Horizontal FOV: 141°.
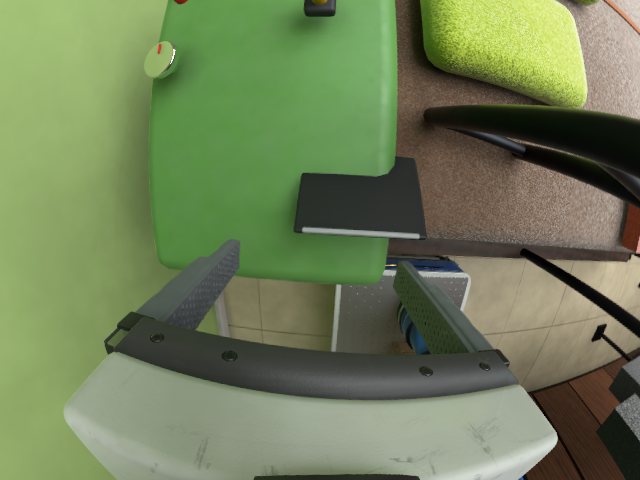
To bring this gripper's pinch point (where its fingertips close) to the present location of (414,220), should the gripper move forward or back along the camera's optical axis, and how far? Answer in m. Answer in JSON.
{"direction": "forward", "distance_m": 0.094}

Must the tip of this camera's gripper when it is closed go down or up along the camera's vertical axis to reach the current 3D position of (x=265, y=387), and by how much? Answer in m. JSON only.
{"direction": "down", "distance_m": 0.017}

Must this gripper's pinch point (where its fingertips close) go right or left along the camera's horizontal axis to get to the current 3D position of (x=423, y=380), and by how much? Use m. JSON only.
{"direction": "right", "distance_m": 0.031}

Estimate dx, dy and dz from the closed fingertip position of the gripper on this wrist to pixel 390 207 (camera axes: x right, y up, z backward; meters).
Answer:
(0.087, 0.060, -0.102)

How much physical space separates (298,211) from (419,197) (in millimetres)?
155

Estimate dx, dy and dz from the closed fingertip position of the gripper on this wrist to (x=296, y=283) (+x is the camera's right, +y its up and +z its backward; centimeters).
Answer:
(-11.2, -19.0, -103.6)

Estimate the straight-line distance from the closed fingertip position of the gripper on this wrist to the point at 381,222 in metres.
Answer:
0.13

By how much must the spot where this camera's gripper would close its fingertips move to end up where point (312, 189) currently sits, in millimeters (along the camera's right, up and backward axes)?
(-8, 83, -117)

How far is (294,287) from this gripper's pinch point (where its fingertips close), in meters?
1.07

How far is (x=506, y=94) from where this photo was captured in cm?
46.1

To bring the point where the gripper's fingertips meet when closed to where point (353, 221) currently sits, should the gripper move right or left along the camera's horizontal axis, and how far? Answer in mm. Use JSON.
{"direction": "right", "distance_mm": 40}

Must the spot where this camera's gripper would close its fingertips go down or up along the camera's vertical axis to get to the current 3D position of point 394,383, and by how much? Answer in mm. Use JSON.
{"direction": "down", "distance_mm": 20}

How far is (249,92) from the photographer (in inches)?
12.18

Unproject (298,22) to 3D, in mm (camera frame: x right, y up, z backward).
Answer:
(-30, 304, -275)

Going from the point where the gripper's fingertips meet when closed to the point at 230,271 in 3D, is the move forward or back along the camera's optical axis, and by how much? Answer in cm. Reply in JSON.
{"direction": "back", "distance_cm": 2.6}

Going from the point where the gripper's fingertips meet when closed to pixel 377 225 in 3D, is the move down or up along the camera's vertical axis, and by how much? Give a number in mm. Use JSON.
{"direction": "up", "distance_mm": 37}

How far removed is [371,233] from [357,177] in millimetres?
84

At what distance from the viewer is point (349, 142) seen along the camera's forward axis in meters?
0.32

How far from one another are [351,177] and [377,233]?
8.7 centimetres

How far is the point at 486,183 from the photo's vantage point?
1.740 feet
